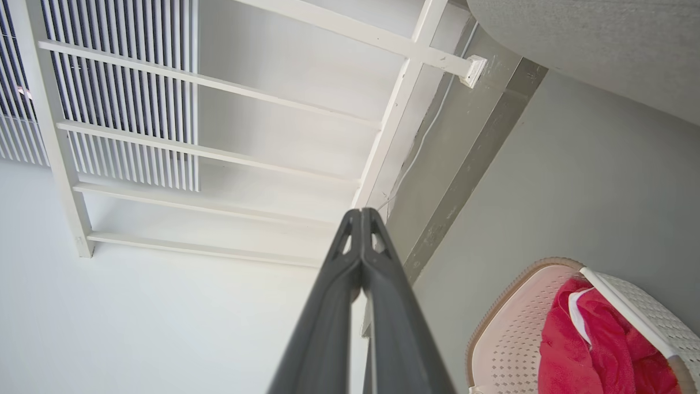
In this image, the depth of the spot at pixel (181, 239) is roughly 0.989 m.
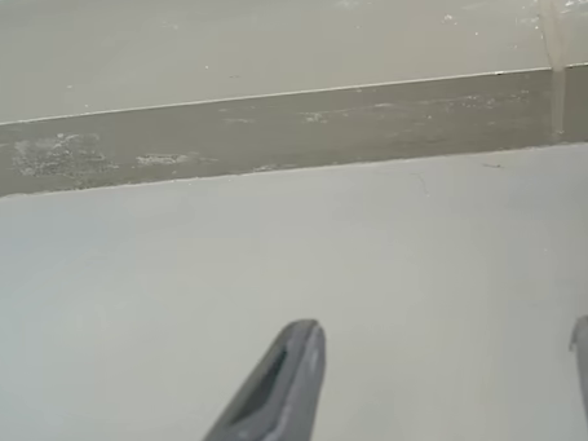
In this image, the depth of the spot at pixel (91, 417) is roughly 0.445 m.
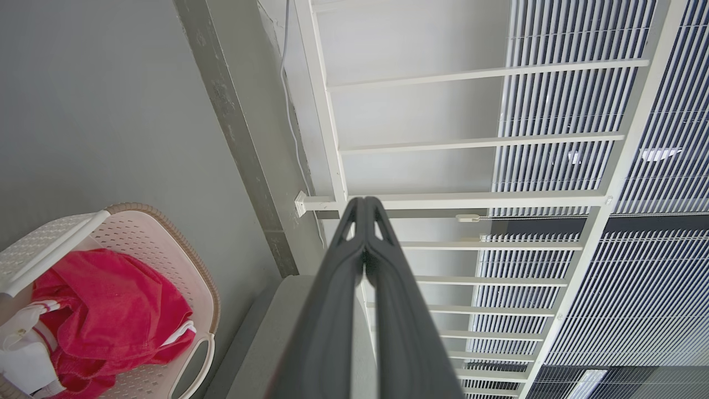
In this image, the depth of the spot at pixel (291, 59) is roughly 0.944 m.
